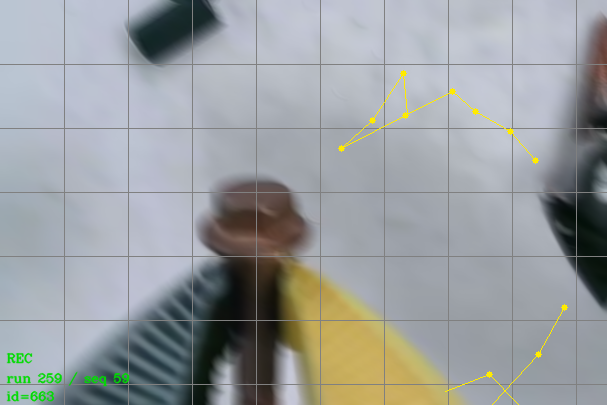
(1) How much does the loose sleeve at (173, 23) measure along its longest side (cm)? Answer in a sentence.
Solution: The maximum extent of the loose sleeve at (173, 23) is roughly 3.8 centimetres.
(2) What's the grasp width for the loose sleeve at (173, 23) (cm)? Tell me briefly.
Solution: Edge to edge, the loose sleeve at (173, 23) spans 1.9 centimetres.
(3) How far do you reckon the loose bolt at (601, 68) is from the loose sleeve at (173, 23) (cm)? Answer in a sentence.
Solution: The vector from the loose bolt at (601, 68) to the loose sleeve at (173, 23) has a length of 18.5 centimetres.
